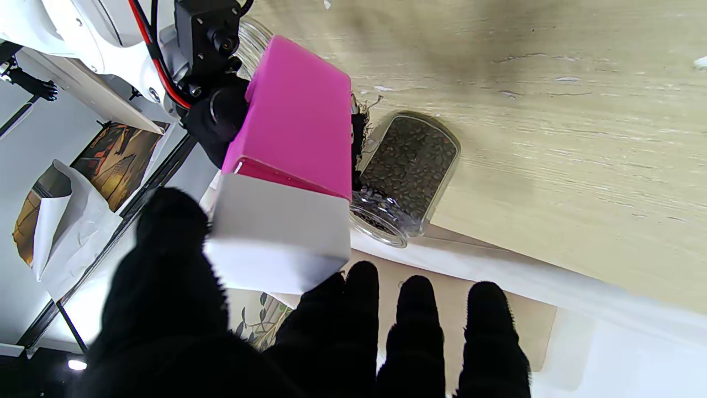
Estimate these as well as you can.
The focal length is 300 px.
From the camera's viewpoint, is the spot at column 399, row 102 closer in than the spot at column 541, row 29?
A. Yes
B. No

B

So how far is the spot at column 446, row 93 from the spot at column 399, row 102?
A. 4.4 cm
B. 3.0 cm
C. 6.5 cm
D. 9.6 cm

C

between the spot at column 446, row 93 and the spot at column 659, row 55 which is further from camera
A. the spot at column 446, row 93
B. the spot at column 659, row 55

A

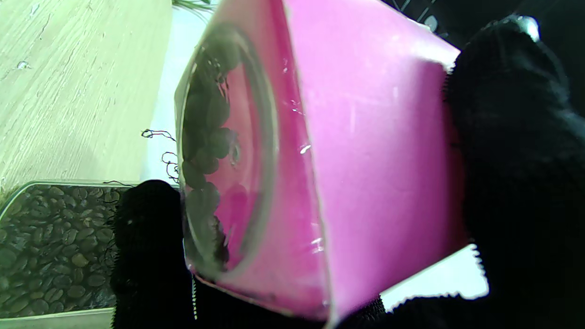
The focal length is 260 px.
From the camera's viewpoint, is the spot at column 110, row 217 closer in than the spot at column 289, row 74?
A. Yes
B. No

B

So how far is the spot at column 499, row 66 from the spot at column 181, row 15?
A. 102.8 cm
B. 161.7 cm

A

between the spot at column 181, row 15 and the spot at column 437, row 102 which is further from camera
A. the spot at column 437, row 102
B. the spot at column 181, row 15

B

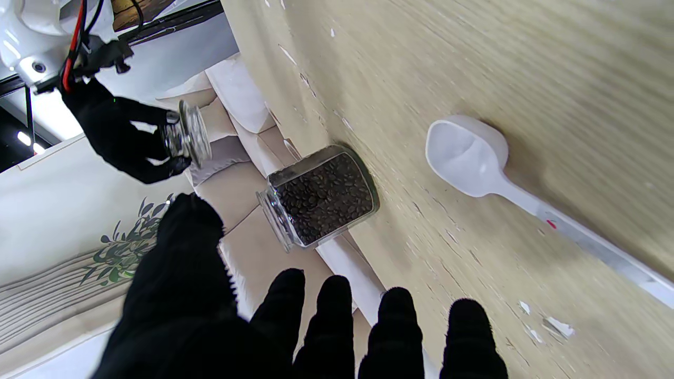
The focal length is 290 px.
From the camera's viewpoint, is the spot at column 368, row 286 closer in than the spot at column 277, row 227?
A. Yes
B. No

B

So how far is the spot at column 108, row 146 from the spot at column 368, row 286?
A. 31.4 cm
B. 55.0 cm
C. 96.6 cm

B

between the spot at column 232, row 211 and the spot at column 293, row 24 which is further from camera
A. the spot at column 232, row 211
B. the spot at column 293, row 24

A

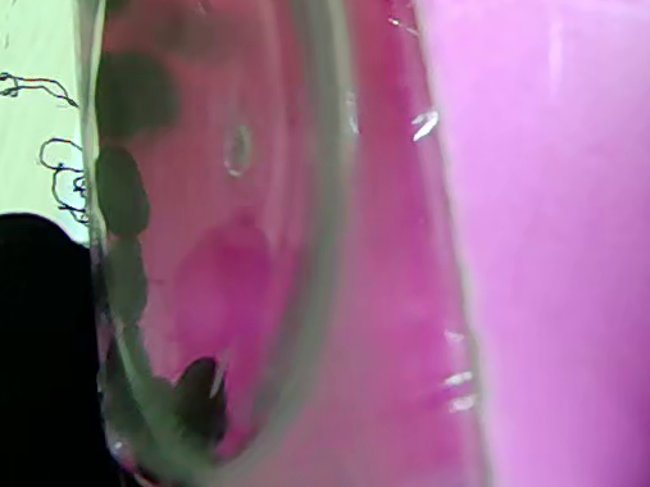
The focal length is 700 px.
So how far is the spot at column 642, row 241 from the spot at column 462, row 262?
A. 1.7 cm
B. 2.8 cm

A

between the spot at column 32, row 204 and the spot at column 475, row 132 which is further from camera
A. the spot at column 32, row 204
B. the spot at column 475, row 132

A

